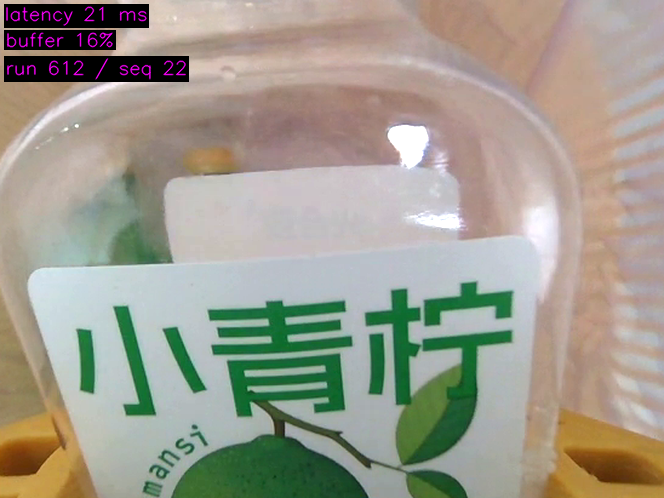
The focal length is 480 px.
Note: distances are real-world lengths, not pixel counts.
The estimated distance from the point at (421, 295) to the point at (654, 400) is 349 mm.
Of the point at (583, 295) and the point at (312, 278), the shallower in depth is the point at (312, 278).
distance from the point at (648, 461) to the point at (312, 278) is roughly 54 mm
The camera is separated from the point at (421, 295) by 54 mm.
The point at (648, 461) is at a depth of 66 mm.
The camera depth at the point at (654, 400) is 321 mm.
